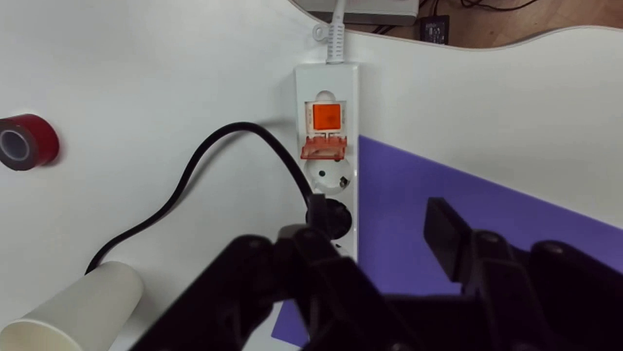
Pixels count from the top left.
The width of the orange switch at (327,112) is 2.1 cm.
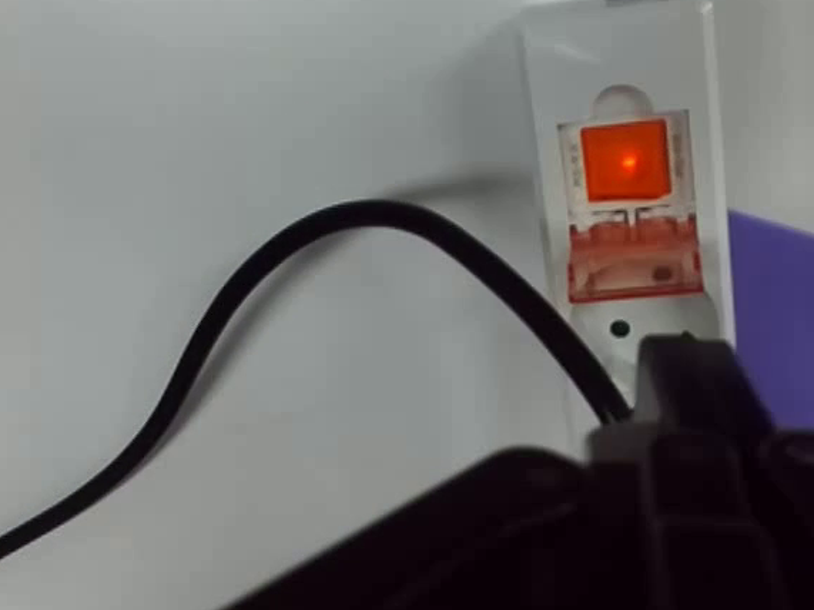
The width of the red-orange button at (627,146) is 2.1 cm.
